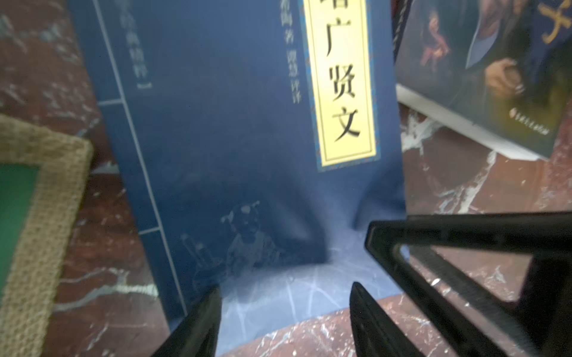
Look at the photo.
State whether the dark portrait book located at 495,77 lies to the right or left of the navy book located at 217,139 as seen in the image.
right
Should the gripper go up or down in the frame to retreat from the navy book located at 217,139?
down
with the navy book located at 217,139 as reference, is the dark portrait book located at 495,77 up or down in the image
up
